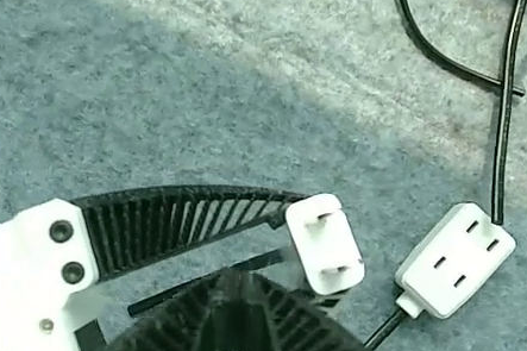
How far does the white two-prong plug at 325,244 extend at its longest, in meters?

0.026

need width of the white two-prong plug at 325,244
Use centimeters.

1.6

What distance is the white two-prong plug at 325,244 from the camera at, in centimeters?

14.0

